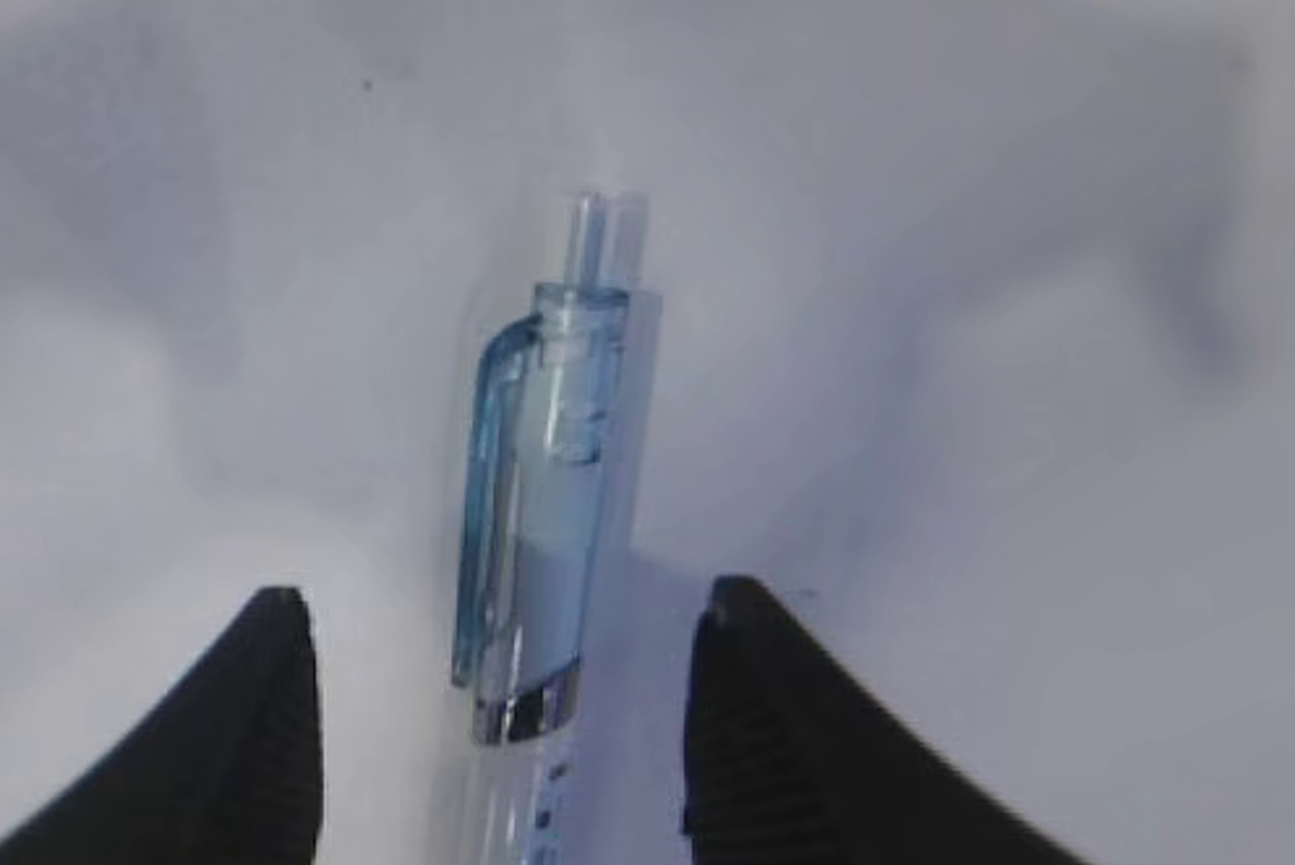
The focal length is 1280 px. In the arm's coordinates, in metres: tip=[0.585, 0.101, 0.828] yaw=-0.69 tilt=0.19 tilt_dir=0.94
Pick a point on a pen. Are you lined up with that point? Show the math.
Pen: at (536, 665)
Where the gripper would land: (492, 527)
Offset right in the picture ~ 0.005 m
Offset up in the picture ~ -0.015 m
Picture right, in the arm's axes = (cos(yaw), sin(yaw)) = (cos(-0.69), sin(-0.69)) = (0.771, -0.637)
Picture up, in the arm's axes = (-sin(yaw), cos(yaw)) = (0.637, 0.771)
Move = offset right * picture right + offset up * picture up = 0.005 * (0.771, -0.637) + (-0.015) * (0.637, 0.771) = (-0.006, -0.015) m
New position = tip + move = (0.585, 0.101) + (-0.006, -0.015) = (0.579, 0.086) m
Distance to move = sqrt((-0.006)**2 + (-0.015)**2) = 0.016 m
Lined up (within 0.02 m)? 0.016 < 0.02, so yes
